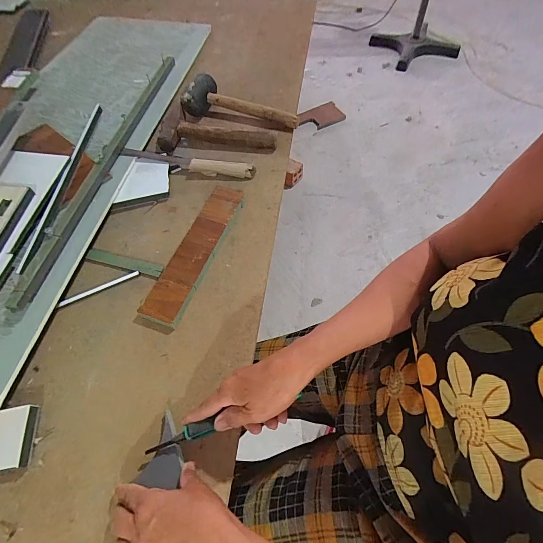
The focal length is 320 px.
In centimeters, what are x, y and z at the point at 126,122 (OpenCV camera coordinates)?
(-28.5, -29.1, 62.6)

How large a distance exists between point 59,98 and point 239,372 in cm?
71.8

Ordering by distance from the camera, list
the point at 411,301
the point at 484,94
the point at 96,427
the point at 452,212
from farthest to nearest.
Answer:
the point at 484,94 > the point at 452,212 > the point at 96,427 > the point at 411,301

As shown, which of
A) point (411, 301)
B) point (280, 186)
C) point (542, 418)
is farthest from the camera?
point (280, 186)

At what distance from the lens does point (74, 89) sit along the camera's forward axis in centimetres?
70.5

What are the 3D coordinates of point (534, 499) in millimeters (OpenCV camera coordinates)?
(150, 130, 184)

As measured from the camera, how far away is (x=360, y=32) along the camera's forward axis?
1799mm

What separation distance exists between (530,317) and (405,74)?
178.5cm

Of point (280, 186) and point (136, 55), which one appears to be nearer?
point (280, 186)

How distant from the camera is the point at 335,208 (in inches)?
50.01

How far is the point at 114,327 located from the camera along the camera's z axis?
47.1cm

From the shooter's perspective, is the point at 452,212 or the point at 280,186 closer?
the point at 280,186

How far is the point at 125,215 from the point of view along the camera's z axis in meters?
0.572

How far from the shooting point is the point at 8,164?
1.760 ft

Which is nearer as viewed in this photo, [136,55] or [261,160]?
[261,160]

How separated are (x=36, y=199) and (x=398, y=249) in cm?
105.0

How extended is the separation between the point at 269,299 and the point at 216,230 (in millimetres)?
574

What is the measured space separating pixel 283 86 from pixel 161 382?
71.9 cm

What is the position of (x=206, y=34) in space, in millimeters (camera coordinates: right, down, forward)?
(-182, -665, 902)

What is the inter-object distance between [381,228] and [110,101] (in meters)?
0.946

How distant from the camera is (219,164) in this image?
609mm

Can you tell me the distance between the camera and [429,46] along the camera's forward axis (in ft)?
5.255

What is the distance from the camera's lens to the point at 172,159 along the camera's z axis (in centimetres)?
61.8
